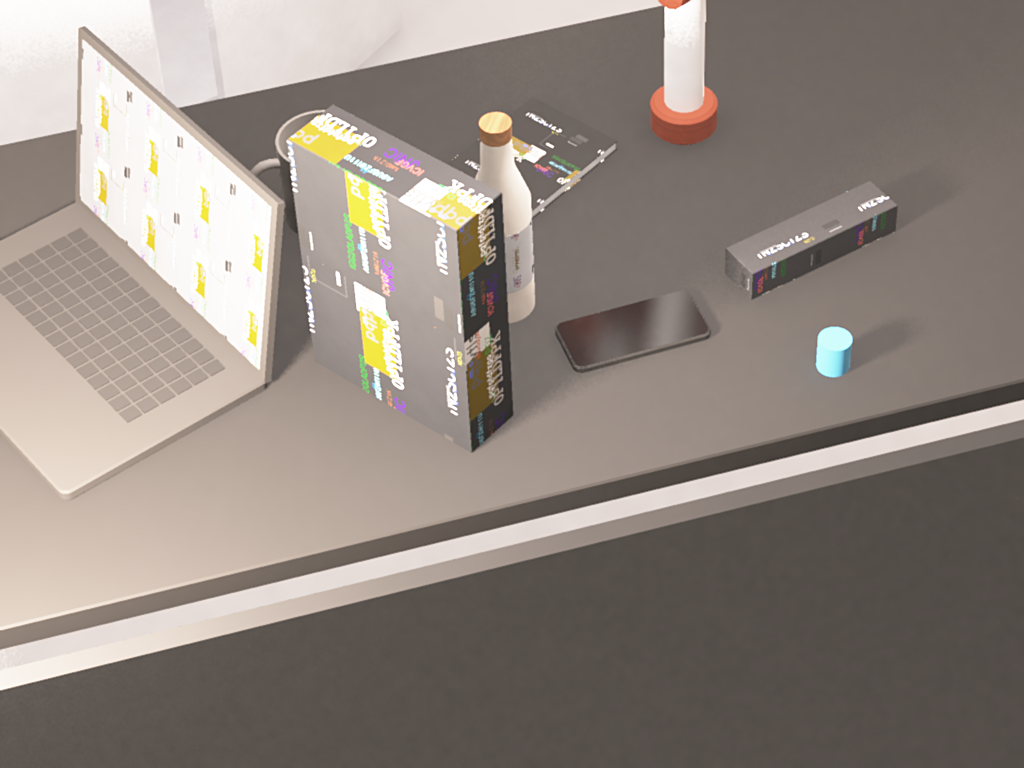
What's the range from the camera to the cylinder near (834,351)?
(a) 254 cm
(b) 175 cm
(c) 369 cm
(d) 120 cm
a
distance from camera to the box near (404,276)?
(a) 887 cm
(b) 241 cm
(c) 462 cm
b
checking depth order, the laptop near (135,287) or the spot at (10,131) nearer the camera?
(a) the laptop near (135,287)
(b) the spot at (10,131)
a
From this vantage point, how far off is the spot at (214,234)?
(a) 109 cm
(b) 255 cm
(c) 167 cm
b
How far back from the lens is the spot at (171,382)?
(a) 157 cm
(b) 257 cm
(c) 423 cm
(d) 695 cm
b
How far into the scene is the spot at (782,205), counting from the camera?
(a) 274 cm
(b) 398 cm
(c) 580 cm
a
